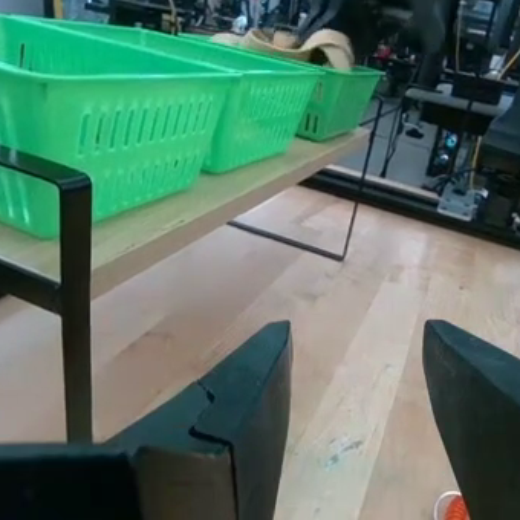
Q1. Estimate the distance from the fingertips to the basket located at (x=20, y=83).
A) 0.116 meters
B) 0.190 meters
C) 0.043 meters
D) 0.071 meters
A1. A)

